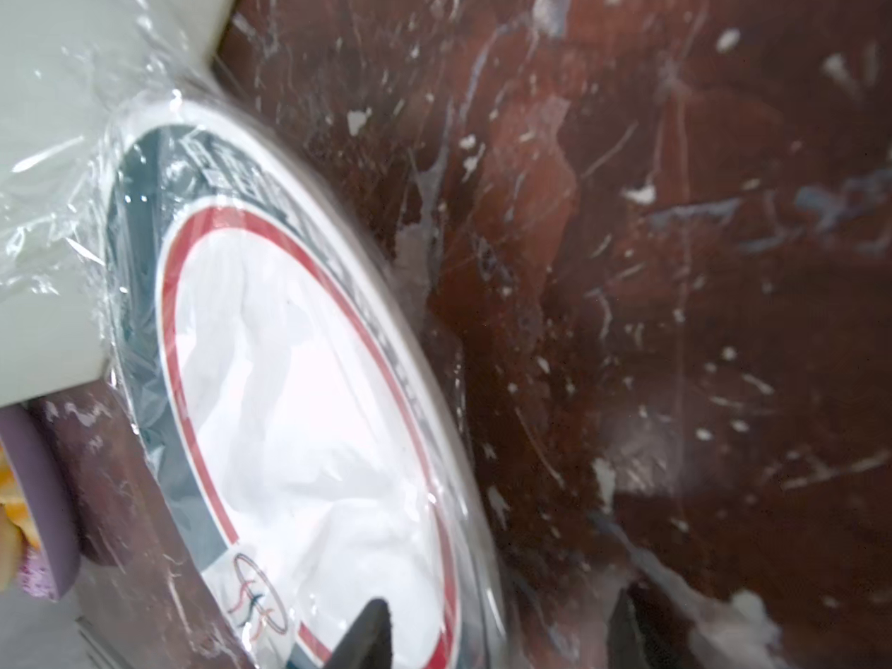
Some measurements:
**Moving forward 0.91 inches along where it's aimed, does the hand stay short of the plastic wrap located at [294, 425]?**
Yes

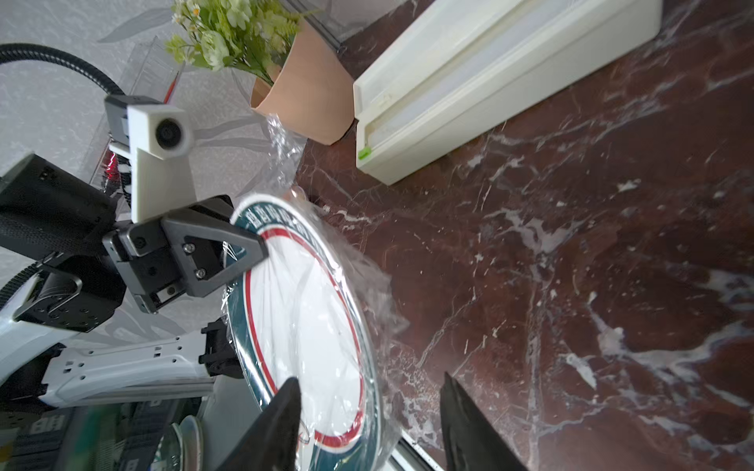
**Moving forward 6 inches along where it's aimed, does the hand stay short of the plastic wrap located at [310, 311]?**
No

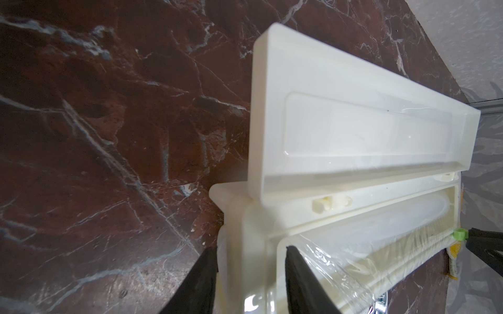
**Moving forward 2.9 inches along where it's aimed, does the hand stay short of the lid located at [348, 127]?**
No

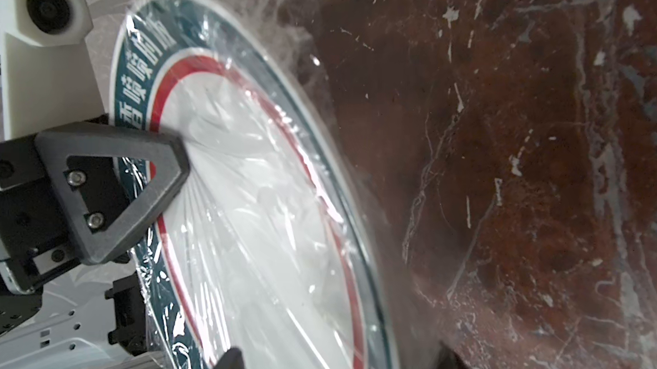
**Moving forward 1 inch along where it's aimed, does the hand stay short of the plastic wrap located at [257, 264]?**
Yes

